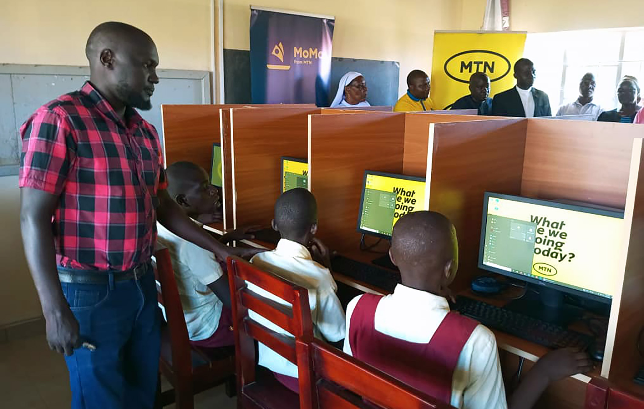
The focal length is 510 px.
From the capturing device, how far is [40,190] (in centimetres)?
130

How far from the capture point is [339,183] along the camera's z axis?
2.26 metres

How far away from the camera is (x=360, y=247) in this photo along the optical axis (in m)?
2.37

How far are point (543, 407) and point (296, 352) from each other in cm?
101

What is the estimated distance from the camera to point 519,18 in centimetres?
532

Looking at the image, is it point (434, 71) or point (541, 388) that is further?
point (434, 71)

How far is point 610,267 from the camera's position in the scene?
1.48 metres

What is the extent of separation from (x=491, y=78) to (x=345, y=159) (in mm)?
3502

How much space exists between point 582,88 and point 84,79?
4.10 m

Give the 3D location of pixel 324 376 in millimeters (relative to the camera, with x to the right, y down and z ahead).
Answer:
(5, 337, 1003)

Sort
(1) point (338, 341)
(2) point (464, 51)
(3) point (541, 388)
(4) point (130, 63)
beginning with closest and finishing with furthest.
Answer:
1. (3) point (541, 388)
2. (4) point (130, 63)
3. (1) point (338, 341)
4. (2) point (464, 51)

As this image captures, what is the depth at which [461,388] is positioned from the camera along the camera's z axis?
3.83 ft

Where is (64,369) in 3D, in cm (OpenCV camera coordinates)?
(-132, 84, 261)

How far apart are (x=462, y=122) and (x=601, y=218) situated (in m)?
0.52

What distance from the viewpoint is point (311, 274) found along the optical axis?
1644mm

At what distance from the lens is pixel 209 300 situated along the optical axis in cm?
200

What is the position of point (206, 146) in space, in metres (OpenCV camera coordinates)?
(-0.70, -0.35, 3.08)

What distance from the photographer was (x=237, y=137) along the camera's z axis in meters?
2.45

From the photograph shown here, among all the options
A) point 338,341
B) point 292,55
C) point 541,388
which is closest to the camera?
point 541,388

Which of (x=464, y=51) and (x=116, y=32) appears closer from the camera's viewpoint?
(x=116, y=32)

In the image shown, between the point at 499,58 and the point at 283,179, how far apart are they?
342 cm

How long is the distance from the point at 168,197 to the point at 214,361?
2.04ft

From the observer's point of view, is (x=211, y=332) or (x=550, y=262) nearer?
(x=550, y=262)
